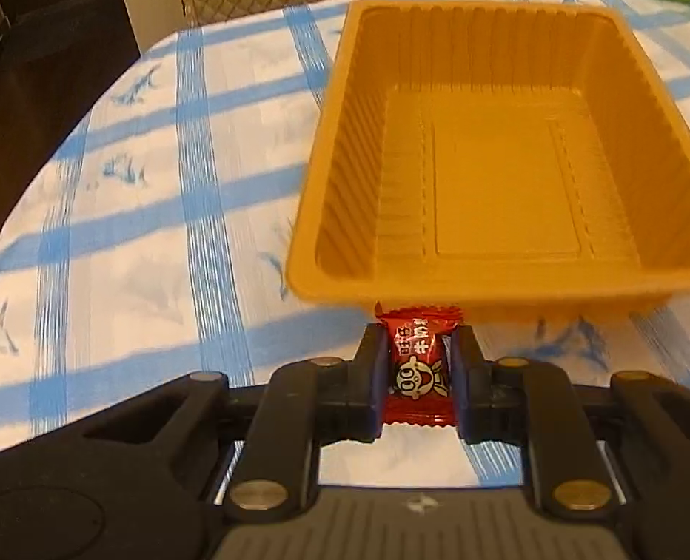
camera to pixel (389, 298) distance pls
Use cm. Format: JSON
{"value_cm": 22.4}
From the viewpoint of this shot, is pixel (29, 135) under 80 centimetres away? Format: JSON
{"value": false}
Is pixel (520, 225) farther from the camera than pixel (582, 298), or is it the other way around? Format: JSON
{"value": "pixel (520, 225)"}
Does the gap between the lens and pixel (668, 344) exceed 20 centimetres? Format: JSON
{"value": true}
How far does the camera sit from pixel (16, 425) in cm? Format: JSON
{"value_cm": 27.3}
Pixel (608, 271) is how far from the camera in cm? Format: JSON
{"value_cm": 29.2}
